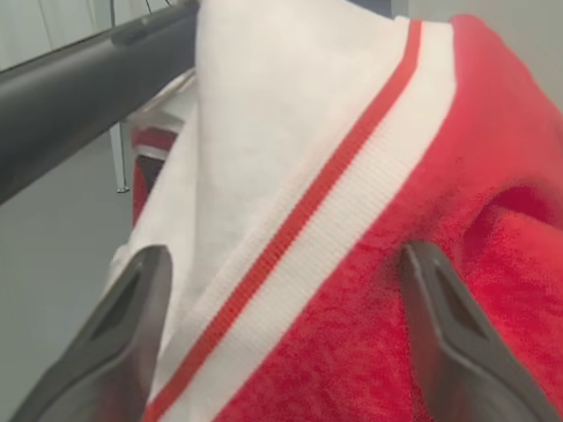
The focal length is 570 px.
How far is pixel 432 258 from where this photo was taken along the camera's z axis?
0.10 meters

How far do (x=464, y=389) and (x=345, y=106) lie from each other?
5.8 centimetres

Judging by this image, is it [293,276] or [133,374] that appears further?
[293,276]

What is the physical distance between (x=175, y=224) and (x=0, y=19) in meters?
2.65

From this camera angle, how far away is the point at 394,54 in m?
0.12

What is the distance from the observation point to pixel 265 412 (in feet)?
0.35

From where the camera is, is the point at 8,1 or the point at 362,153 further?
the point at 8,1

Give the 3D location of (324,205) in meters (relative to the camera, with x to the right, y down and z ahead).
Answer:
(0.008, -0.001, 0.106)

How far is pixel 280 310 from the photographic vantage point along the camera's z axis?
10.4 cm

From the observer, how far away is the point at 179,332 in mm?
111

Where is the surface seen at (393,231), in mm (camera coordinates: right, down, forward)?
(21, 4, 103)

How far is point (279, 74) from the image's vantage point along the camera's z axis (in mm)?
115

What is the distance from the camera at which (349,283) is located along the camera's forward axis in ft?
0.34

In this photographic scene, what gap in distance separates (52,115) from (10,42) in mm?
2654

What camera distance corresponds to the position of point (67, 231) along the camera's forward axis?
5.148 feet

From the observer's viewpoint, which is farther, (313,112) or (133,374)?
(313,112)

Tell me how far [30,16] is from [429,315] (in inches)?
108.20

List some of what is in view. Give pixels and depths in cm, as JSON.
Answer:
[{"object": "clothing", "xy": [466, 212], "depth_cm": 10.6}]
